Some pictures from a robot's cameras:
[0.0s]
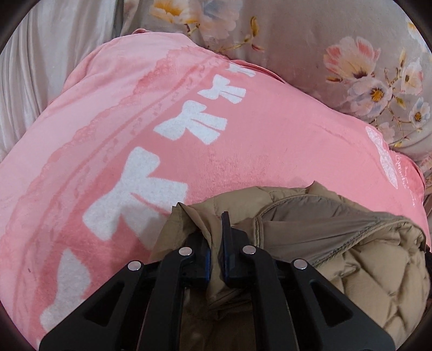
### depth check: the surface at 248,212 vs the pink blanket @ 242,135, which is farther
pink blanket @ 242,135

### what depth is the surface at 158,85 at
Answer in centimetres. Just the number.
30.9

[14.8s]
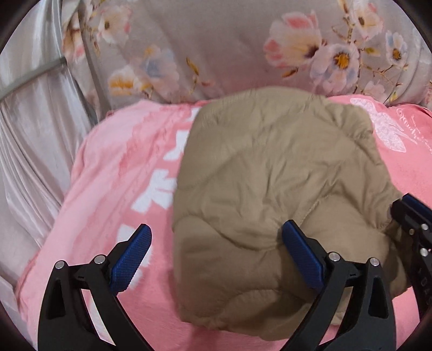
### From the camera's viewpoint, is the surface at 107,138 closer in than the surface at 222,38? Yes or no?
no

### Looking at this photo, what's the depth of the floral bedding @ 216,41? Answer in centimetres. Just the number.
35.4

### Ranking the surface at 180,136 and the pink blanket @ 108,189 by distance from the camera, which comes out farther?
surface at 180,136

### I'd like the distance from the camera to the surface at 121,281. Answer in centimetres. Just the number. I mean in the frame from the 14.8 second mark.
6.1

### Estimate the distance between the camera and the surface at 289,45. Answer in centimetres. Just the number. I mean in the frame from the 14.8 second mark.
31.7

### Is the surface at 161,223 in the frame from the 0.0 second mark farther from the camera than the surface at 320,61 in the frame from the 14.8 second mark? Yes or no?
no

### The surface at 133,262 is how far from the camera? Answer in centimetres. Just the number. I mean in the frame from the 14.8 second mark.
7.8

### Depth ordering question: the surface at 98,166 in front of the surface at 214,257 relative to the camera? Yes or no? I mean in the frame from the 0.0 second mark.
no

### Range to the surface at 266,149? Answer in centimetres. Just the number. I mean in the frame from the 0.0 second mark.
25.0

